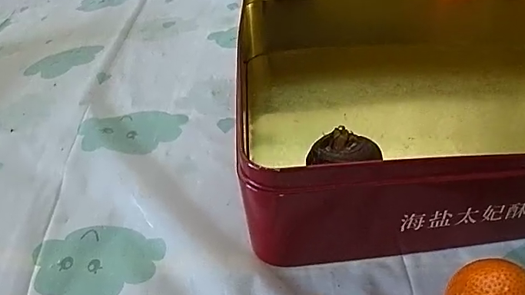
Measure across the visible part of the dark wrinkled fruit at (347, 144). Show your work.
Real span ≈ 2.9 cm
Edges: (311, 147), (374, 142)
Span in pixels = sqrt((374 - 311)^2 + (147 - 142)^2) = 63 px
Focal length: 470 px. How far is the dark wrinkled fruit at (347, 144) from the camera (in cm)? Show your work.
Depth = focal length * real span / span in pixels = 470 * 2.9 / 63 = 21.6 cm
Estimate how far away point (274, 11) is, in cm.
28.4
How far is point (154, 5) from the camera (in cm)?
38.2
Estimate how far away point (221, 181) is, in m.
0.226
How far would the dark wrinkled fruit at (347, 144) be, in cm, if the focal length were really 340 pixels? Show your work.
Depth = focal length * real span / span in pixels = 340 * 2.9 / 63 = 15.7 cm
